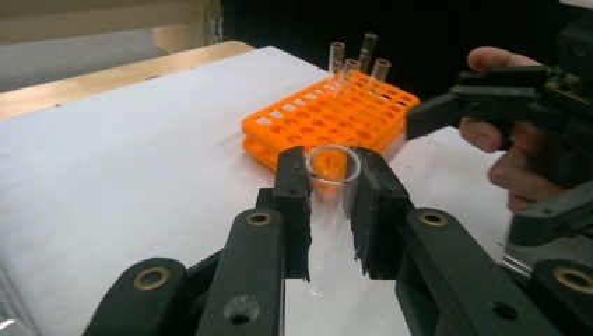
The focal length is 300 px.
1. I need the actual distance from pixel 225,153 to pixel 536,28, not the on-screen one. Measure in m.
0.892 meters.
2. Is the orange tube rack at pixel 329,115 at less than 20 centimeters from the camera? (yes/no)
No.
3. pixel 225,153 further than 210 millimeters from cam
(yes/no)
Yes.
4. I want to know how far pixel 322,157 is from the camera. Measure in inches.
3.9 inches.
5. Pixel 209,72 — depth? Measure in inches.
19.6 inches.
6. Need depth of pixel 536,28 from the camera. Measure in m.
0.779 meters.
